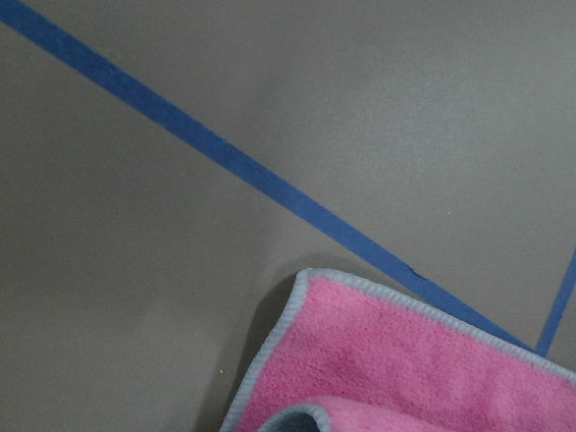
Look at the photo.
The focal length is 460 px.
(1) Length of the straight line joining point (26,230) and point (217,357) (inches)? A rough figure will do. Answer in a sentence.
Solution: A straight line from point (26,230) to point (217,357) would be 3 in long.
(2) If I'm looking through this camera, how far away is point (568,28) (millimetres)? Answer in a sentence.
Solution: In camera coordinates, point (568,28) has a depth of 262 mm.
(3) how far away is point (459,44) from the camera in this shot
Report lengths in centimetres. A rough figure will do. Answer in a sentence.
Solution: Point (459,44) appears at a camera distance of 23 cm.
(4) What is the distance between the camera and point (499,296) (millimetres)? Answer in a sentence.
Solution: Along the camera's viewing axis, point (499,296) is 244 mm out.
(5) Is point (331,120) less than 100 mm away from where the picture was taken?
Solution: No
